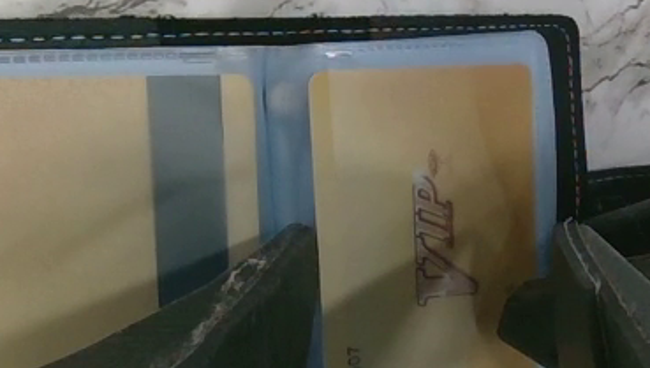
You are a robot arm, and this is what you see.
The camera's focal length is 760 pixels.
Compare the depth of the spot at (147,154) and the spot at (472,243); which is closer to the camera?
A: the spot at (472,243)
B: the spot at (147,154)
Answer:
B: the spot at (147,154)
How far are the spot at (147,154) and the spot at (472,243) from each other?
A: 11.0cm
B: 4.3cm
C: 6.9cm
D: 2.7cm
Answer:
C: 6.9cm
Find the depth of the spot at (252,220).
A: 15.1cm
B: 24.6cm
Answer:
A: 15.1cm
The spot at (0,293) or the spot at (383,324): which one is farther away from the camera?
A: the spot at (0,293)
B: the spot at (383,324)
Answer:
B: the spot at (383,324)
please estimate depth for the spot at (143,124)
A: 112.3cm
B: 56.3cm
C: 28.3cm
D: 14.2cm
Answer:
D: 14.2cm
